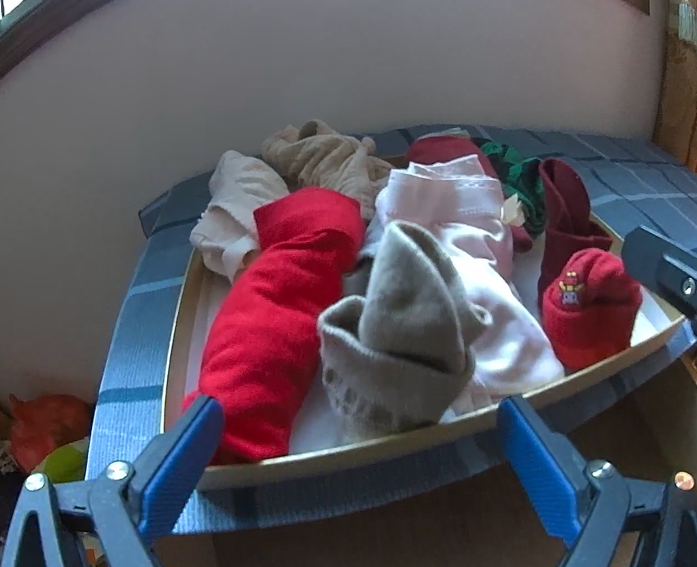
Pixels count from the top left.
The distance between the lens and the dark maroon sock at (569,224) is 153 mm.
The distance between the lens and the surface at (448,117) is 395 mm.
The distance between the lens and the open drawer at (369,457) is 118 mm.
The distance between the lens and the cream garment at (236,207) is 198 mm.
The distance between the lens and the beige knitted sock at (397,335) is 90 mm.
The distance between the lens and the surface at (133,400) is 157 mm.
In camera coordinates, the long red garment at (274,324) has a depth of 129 mm.
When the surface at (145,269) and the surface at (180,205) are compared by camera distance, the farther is the surface at (180,205).
